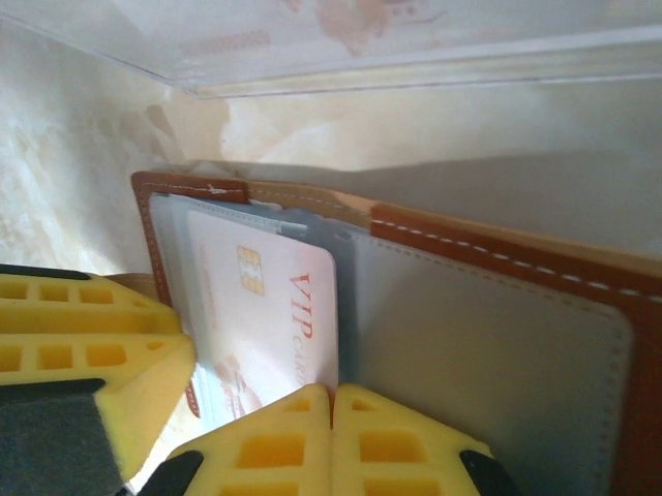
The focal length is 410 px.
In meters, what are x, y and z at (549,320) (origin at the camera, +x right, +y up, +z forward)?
(0.035, -0.011, 0.064)

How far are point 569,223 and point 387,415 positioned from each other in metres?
0.045

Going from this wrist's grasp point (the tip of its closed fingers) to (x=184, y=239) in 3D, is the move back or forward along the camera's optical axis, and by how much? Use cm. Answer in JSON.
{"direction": "forward", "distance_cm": 3.1}

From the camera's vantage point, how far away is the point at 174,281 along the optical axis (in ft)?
0.453

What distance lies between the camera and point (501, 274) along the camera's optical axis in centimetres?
6.7

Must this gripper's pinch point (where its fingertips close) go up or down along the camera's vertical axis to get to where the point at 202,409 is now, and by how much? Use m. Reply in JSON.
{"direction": "down", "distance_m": 0.025}

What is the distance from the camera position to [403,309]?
8.2 centimetres

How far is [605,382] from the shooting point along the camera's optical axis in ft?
0.200

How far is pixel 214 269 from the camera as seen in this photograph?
4.58 inches

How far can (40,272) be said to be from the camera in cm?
13.4

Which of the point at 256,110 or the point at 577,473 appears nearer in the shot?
the point at 577,473

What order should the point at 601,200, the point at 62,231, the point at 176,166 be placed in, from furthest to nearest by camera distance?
the point at 62,231 > the point at 176,166 > the point at 601,200

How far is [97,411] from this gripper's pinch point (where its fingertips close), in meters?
0.058

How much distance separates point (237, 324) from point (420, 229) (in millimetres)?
65

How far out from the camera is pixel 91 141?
157 millimetres

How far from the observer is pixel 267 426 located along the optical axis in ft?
0.234

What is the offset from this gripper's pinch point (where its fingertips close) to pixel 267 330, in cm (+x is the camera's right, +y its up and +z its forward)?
(-1.7, 1.5, 1.3)

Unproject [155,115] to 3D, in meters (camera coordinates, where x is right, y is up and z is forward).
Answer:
(-0.054, 0.042, 0.125)

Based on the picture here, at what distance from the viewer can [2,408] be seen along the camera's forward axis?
0.085m

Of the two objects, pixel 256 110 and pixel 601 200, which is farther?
pixel 256 110

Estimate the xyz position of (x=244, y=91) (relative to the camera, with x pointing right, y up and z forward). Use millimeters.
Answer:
(-21, 39, 99)

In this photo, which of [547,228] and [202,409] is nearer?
[547,228]

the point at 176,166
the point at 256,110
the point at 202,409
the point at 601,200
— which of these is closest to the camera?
the point at 601,200

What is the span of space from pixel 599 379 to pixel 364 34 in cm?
7.1

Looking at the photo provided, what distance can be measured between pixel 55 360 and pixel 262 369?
54mm

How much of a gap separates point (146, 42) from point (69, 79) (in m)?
0.058

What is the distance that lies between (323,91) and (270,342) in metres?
0.063
